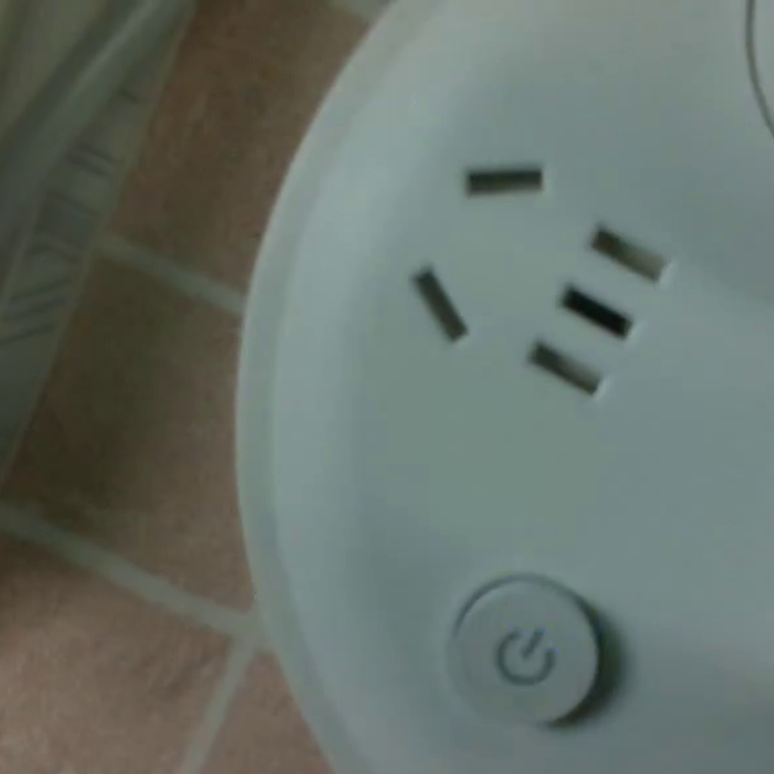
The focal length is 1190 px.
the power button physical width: 16 mm
